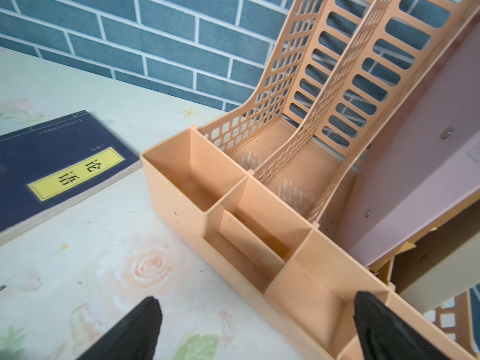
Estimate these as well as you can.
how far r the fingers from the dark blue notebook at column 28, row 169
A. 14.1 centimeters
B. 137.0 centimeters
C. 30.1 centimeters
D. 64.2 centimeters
C
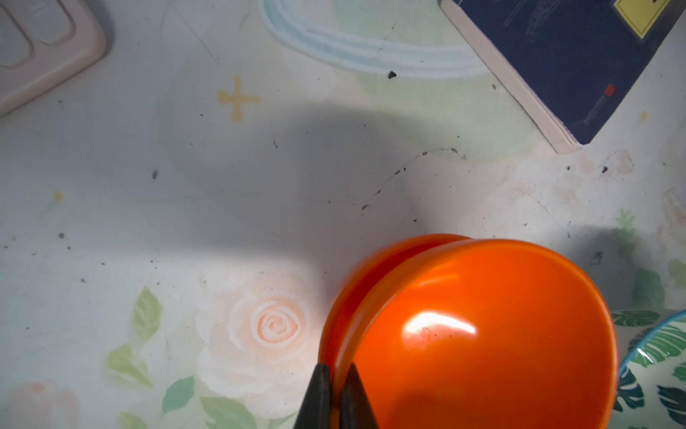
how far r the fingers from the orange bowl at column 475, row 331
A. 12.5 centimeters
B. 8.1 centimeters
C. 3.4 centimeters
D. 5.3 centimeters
B
